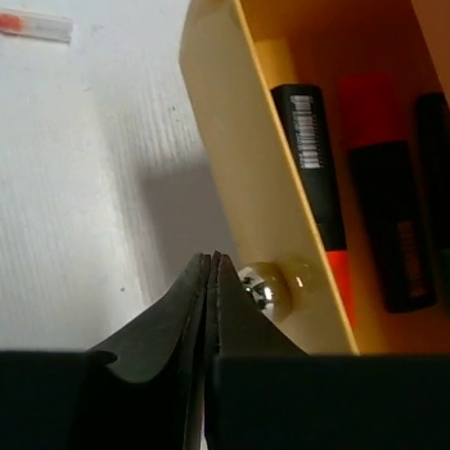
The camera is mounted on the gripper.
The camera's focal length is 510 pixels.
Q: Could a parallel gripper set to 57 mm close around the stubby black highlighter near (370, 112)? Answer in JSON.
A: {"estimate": true}
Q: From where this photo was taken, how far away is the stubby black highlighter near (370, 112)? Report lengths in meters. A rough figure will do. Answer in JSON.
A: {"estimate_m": 0.22}
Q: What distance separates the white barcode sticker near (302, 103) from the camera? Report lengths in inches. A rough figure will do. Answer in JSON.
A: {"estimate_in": 8}
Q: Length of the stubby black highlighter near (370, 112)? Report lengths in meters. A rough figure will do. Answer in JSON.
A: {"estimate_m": 0.10}
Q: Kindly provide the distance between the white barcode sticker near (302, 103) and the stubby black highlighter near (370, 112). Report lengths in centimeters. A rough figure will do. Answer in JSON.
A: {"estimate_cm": 3}
